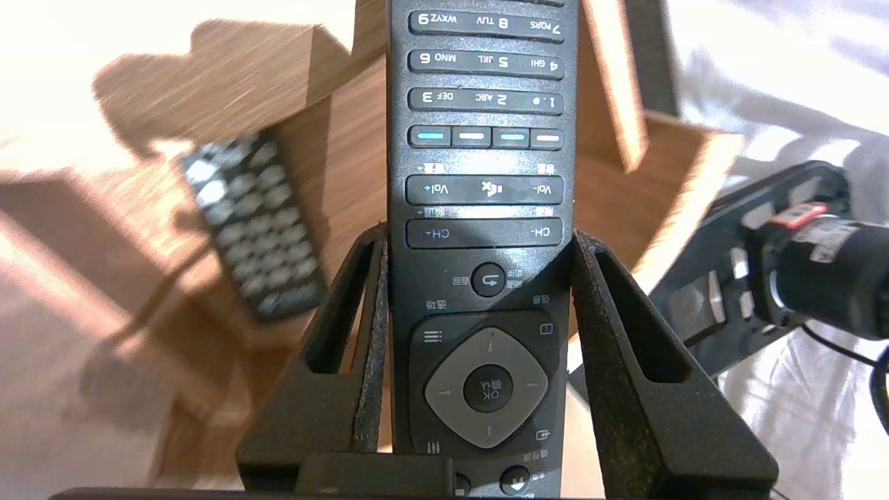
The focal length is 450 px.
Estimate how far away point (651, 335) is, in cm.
8.1
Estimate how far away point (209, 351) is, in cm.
24.4
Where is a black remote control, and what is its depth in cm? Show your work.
Location: (483, 53)
Endpoints: (390, 245), (565, 249)
Apparent span = √((565 − 390)² + (249 − 245)²) = 175 px
Actual span ≈ 4.0 cm
Depth = focal length × actual span / apparent span = 450 × 4.0 / 175 = 10.3 cm
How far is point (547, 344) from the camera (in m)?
0.10
